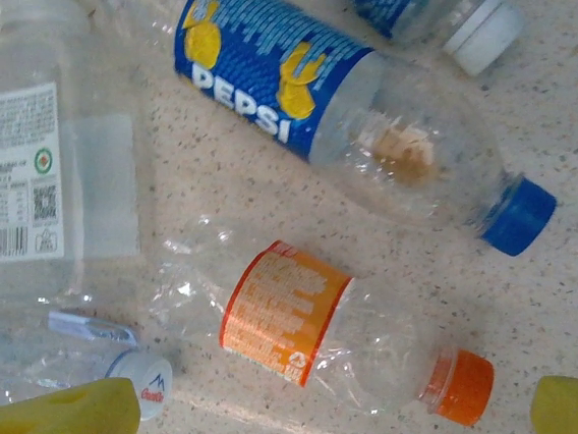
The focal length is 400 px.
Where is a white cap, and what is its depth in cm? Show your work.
Position in the image: (148, 371)
Endpoints: (124, 352), (164, 402)
Size in pixels = sqrt((164 - 124)**2 + (402 - 352)**2) = 64 px
True size ~ 3.4 cm
Distance from the camera = focal length * true size / size in pixels = 400 * 3.4 / 64 = 21.2 cm
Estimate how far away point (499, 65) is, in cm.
19.6
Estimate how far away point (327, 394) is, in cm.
16.3
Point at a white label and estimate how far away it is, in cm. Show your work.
Position in the image: (31, 157)
Endpoints: (32, 88), (32, 259)
Size in pixels = 259 - 88 = 171 px
True size ~ 8.3 cm
Distance from the camera = focal length * true size / size in pixels = 400 * 8.3 / 171 = 19.4 cm
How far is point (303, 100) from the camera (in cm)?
15.7
